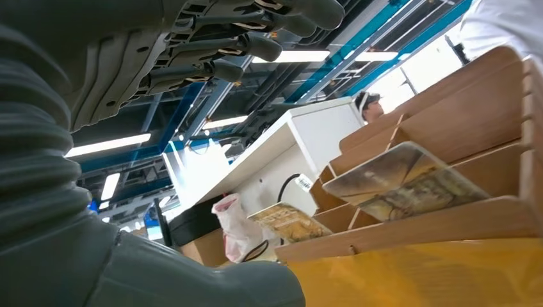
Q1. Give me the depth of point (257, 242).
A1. 0.785 m.

